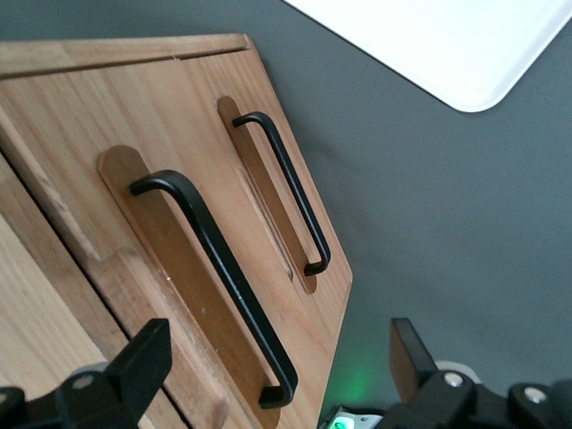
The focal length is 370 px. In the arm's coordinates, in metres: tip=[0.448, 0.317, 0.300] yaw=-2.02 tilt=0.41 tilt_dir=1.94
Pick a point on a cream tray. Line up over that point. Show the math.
Cream tray: at (421, 14)
Going straight down, the gripper lands at: (369, 132)
Offset right in the picture ~ 0.046 m
Offset up in the picture ~ 0.123 m
Picture right, in the arm's axes = (cos(yaw), sin(yaw)) = (cos(-2.02), sin(-2.02)) = (-0.434, -0.901)
Picture up, in the arm's axes = (-sin(yaw), cos(yaw)) = (0.901, -0.434)
Move = offset right * picture right + offset up * picture up = 0.046 * (-0.434, -0.901) + 0.123 * (0.901, -0.434) = (0.091, -0.095) m
Goal = tip + move = (0.448, 0.317) + (0.091, -0.095) = (0.539, 0.222) m
Length of the move = sqrt(0.091**2 + (-0.095)**2) = 0.132 m
Lined up already (within 0.02 m)? 0.132 >= 0.02, so no
